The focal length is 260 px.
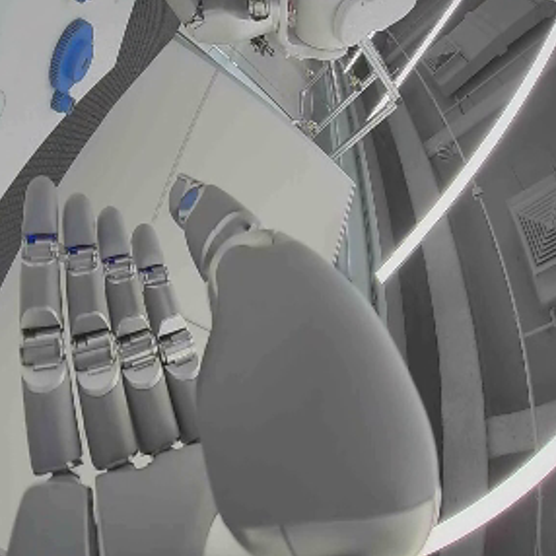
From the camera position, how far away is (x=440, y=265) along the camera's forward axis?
2.32 meters

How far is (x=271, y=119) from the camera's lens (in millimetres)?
1319

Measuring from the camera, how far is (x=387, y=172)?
2894mm

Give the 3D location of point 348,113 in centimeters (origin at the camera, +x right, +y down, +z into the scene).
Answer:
(95.2, -165.9, 309.5)

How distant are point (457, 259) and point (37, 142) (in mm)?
2740

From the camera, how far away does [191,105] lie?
114.1 centimetres

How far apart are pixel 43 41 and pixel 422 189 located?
2.96m

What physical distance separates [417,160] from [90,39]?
308.0 cm

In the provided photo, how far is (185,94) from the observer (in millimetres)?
1117

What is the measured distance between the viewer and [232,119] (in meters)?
1.22

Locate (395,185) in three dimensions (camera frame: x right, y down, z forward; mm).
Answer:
(1332, -813, 2765)

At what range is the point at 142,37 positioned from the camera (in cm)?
35.8

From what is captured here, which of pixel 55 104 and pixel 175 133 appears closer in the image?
pixel 55 104

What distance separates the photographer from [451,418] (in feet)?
6.21

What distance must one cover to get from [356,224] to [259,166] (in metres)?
1.68

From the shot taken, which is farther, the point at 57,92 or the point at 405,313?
the point at 405,313

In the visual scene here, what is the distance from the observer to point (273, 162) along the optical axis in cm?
135.5

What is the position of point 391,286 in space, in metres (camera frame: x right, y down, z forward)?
(1.085, 0.063, 2.411)

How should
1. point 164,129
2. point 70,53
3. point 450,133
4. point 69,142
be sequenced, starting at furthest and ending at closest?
point 450,133 > point 164,129 > point 69,142 > point 70,53

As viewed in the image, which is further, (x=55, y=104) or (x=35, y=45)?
(x=55, y=104)

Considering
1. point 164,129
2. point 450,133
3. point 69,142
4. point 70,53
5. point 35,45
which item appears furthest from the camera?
point 450,133

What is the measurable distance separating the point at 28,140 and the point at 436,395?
106.23 inches

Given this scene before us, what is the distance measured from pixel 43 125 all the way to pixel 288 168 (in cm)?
130.5
